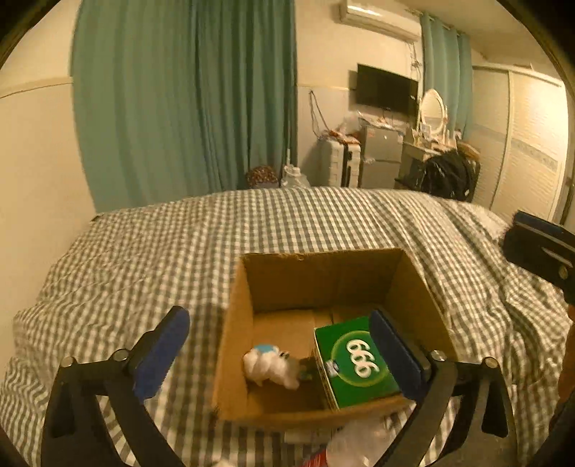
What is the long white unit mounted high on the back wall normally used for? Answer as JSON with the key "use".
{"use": "cooling the air in the room"}

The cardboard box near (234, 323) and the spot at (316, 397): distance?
Around 5.1 inches.

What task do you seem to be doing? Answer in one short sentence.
I seem to be moving items into or out of an open cardboard box on a bed.

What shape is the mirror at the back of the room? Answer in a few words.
Oval

